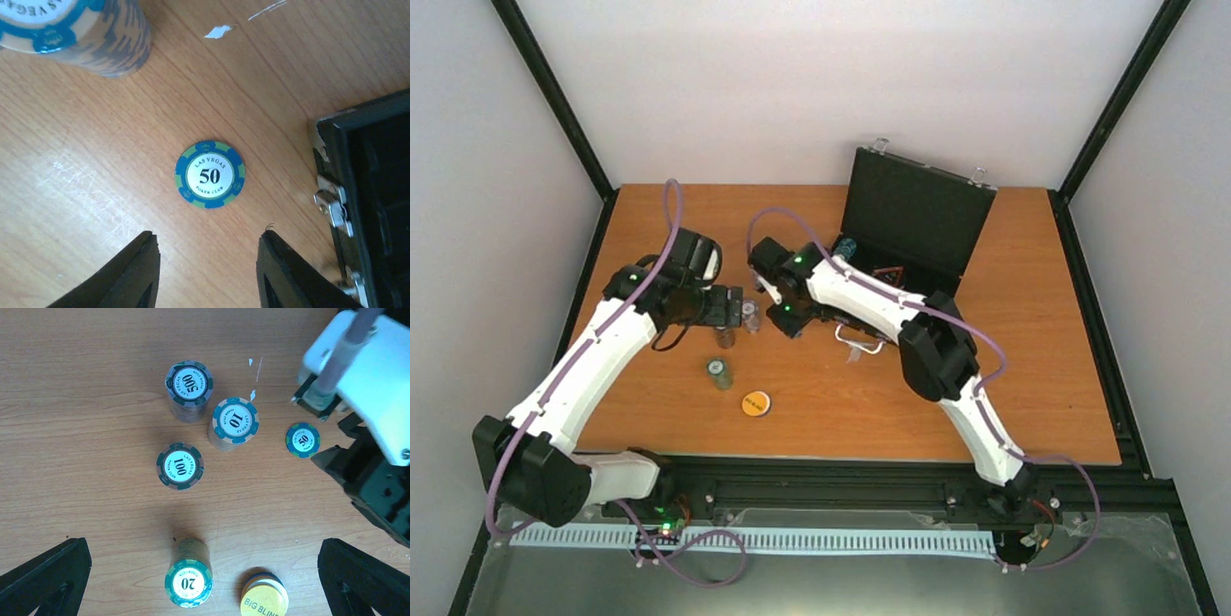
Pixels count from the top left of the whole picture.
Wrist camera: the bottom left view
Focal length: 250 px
Seen from the camera, the orange Big Blind disc located at column 262, row 603 lies at a depth of 25.5 centimetres.
Seen from the camera, the surface at column 239, row 379 lies at a depth of 28.4 centimetres.
Looking through the camera, the surface at column 361, row 544 is about 28.4 centimetres away.
The estimated depth of the surface at column 38, row 533 from the camera is 26.5 centimetres.
As far as I can tell, the surface at column 109, row 338 is 27.8 centimetres from the camera.
The estimated distance from the orange Big Blind disc located at column 262, row 603 to the surface at column 361, row 544 is 13.4 centimetres.
The image puts the surface at column 305, row 382 at a depth of 13.6 centimetres.
For the surface at column 90, row 438 versus the surface at column 357, row 484, the deeper object is the surface at column 90, row 438.
